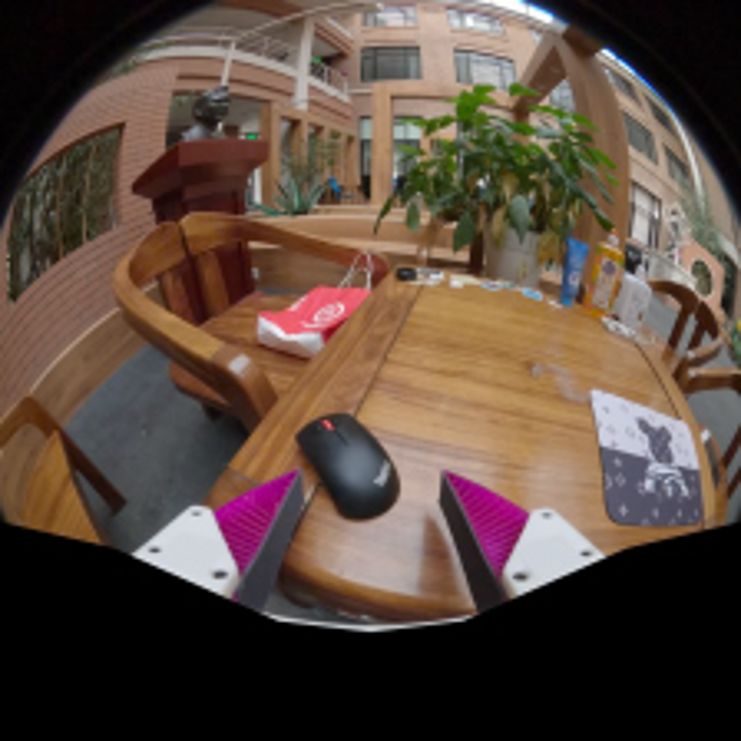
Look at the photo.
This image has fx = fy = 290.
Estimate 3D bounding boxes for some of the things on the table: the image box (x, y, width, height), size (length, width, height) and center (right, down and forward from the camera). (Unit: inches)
1. black computer mouse: [294, 414, 106, 105], [3.6, 2.0, 1.0], [-0.7, 2.9, 8.6] in

